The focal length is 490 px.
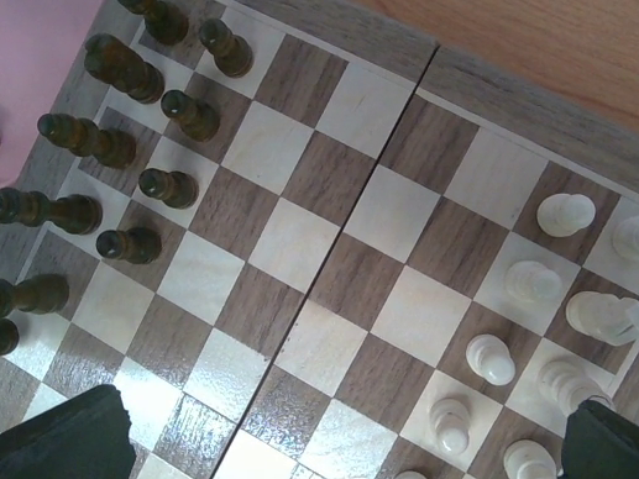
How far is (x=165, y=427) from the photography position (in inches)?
8.14

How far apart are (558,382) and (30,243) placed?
8.97 inches

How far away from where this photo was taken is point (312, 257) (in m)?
0.197

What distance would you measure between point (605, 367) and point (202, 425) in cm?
16.3

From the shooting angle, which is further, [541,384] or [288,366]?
[288,366]

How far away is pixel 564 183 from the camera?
0.591 feet

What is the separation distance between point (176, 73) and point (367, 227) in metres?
0.106

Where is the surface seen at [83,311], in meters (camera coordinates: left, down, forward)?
(0.104, 0.032, 0.217)

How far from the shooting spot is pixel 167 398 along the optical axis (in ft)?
0.679

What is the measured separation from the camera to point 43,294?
20.6cm

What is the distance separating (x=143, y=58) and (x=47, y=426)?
18.2 centimetres

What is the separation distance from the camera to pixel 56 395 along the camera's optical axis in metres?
0.218

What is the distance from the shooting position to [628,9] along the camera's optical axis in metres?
0.201

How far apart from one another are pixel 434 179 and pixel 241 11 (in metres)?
0.108

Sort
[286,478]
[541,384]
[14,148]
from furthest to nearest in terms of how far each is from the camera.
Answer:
[14,148] > [286,478] > [541,384]

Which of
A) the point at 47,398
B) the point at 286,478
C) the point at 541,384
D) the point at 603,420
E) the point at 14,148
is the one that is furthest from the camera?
the point at 14,148

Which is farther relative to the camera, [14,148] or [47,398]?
[14,148]

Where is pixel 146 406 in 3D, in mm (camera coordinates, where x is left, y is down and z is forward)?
(74, 72, 209)

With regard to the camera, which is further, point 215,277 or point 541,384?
point 215,277

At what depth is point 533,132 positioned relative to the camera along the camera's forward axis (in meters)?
0.183

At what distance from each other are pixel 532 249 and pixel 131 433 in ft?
0.601

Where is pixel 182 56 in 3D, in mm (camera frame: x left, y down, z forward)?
(59, -79, 212)

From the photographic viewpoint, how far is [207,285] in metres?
0.205
